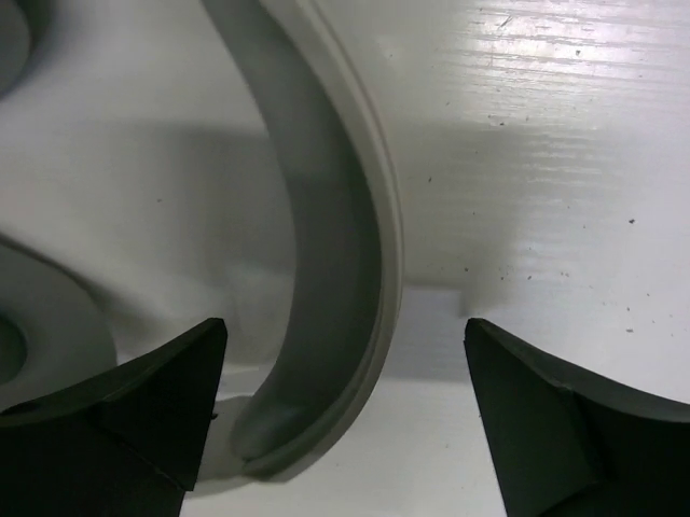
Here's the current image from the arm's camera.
Viewed upside down, would the grey padded ear cup located at (60, 325) look lower in the photo than the headphones located at (317, 108)?
=> no
Does a tool sliding straight from the headphones located at (317, 108) to the grey padded ear cup located at (60, 325) move toward the image's left edge?
=> yes
If a cursor that belongs on the grey padded ear cup located at (60, 325) sat on the headphones located at (317, 108) instead, which way would it be off, right or left?
=> right
